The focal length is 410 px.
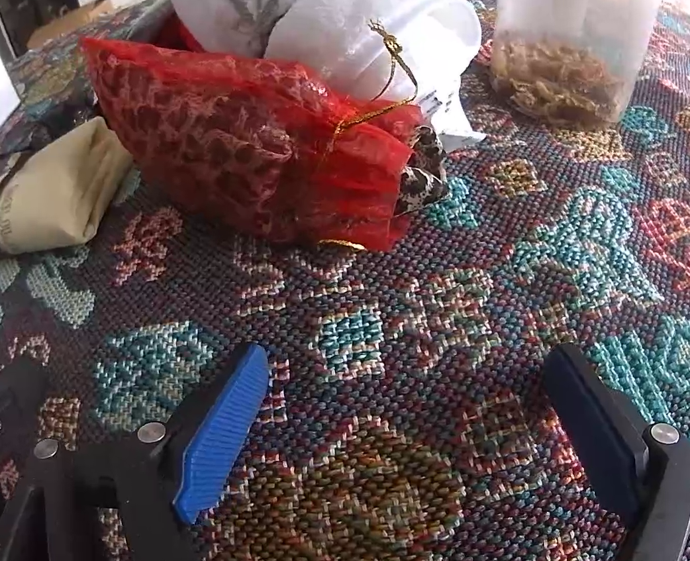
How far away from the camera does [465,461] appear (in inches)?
3.93

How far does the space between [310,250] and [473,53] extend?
102mm

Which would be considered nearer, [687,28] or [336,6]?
[336,6]

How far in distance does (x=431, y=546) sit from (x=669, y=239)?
142 millimetres

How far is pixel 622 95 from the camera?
0.498ft

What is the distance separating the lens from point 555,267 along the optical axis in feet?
0.42

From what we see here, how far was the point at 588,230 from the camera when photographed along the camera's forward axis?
13.4 cm

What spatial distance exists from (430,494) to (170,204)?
0.506 ft

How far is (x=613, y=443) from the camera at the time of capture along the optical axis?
0.07m

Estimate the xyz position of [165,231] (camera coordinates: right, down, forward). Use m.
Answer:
(-0.078, -0.019, 0.163)

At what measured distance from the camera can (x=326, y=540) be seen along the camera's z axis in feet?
0.30

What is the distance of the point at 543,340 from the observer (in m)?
0.12

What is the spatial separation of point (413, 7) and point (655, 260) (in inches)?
5.16

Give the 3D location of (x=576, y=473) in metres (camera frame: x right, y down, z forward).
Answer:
(0.061, 0.056, 0.091)

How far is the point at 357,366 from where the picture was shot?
0.12 m

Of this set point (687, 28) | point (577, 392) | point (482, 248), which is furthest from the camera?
point (687, 28)

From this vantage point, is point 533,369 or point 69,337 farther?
point 69,337

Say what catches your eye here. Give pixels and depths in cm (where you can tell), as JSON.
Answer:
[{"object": "clear plastic jar", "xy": [579, 6]}, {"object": "red mesh pouch", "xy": [255, 152]}, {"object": "white plush", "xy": [301, 0], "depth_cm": 12.5}]
